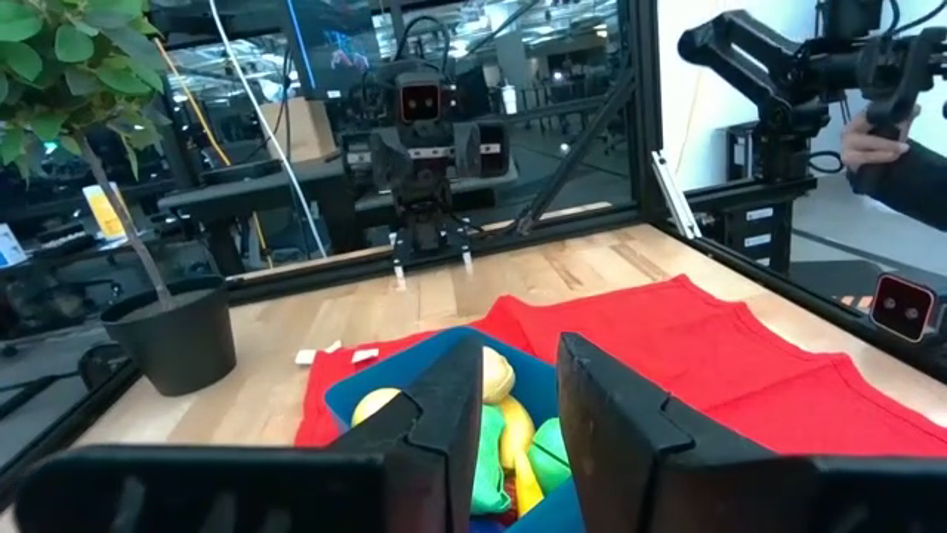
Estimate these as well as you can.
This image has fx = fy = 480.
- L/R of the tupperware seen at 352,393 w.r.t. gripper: Left.
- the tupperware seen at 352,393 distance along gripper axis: 206 mm.
